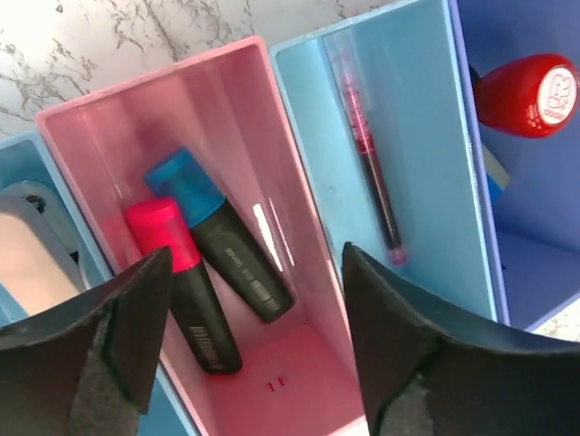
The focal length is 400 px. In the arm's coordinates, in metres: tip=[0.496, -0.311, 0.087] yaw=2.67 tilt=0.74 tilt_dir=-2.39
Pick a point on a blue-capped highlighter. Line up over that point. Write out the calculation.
Blue-capped highlighter: at (225, 242)
Where the gripper would land: (227, 226)
Offset right in the image: about -0.001 m
Offset up in the image: about -0.007 m
Image right, in the arm's axes = (cos(yaw), sin(yaw)) = (cos(2.67), sin(2.67)) = (-0.891, 0.454)
Image up, in the arm's axes = (-sin(yaw), cos(yaw)) = (-0.454, -0.891)
Move = offset right * image right + offset up * image up = -0.001 * (-0.891, 0.454) + (-0.007) * (-0.454, -0.891) = (0.004, 0.006) m
Target = tip + move = (0.496, -0.311) + (0.004, 0.006) = (0.500, -0.305) m
Length of the move = sqrt(0.004^2 + 0.006^2) = 0.007 m
Already lined up (within 0.02 m)? 0.007 < 0.02, so yes
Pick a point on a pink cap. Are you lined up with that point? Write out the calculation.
Pink cap: at (155, 222)
Where the gripper would land: (227, 226)
Offset right in the image: about -0.034 m
Offset up in the image: about 0.007 m
Image right, in the arm's axes = (cos(yaw), sin(yaw)) = (cos(2.67), sin(2.67)) = (-0.891, 0.454)
Image up, in the arm's axes = (-sin(yaw), cos(yaw)) = (-0.454, -0.891)
Move = offset right * image right + offset up * image up = -0.034 * (-0.891, 0.454) + 0.007 * (-0.454, -0.891) = (0.027, -0.022) m
Target = tip + move = (0.496, -0.311) + (0.027, -0.022) = (0.523, -0.333) m
Length of the move = sqrt(0.027^2 + (-0.022)^2) = 0.035 m
Lined up (within 0.02 m)? 0.035 >= 0.02, so no
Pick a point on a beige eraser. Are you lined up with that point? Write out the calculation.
Beige eraser: at (10, 237)
Where the gripper would land: (227, 226)
Offset right in the image: about -0.086 m
Offset up in the image: about 0.009 m, ignoring height (the point only appears below the landing spot because of the viewpoint)
Image right, in the arm's axes = (cos(yaw), sin(yaw)) = (cos(2.67), sin(2.67)) = (-0.891, 0.454)
Image up, in the arm's axes = (-sin(yaw), cos(yaw)) = (-0.454, -0.891)
Move = offset right * image right + offset up * image up = -0.086 * (-0.891, 0.454) + 0.009 * (-0.454, -0.891) = (0.073, -0.047) m
Target = tip + move = (0.496, -0.311) + (0.073, -0.047) = (0.569, -0.358) m
Length of the move = sqrt(0.073^2 + (-0.047)^2) = 0.087 m
Lined up (within 0.02 m)? 0.087 >= 0.02, so no
